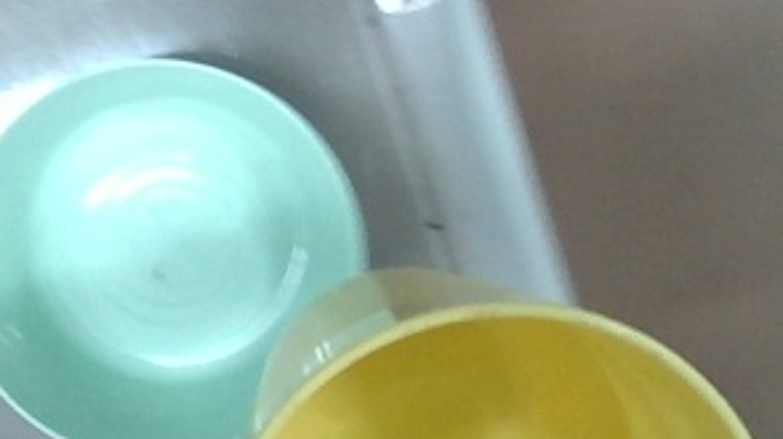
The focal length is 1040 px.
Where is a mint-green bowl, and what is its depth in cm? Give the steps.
Position in the image: (163, 211)
Edge pixels: (29, 416), (261, 88)
Size in the image = √((261 - 29)² + (416 - 88)²) = 402 px
True size ≈ 12.6 cm
Depth = focal length × true size / size in the image = 1040 × 12.6 / 402 = 32.6 cm
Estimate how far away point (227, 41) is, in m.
0.338
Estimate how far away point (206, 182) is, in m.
0.342
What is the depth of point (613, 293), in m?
0.351
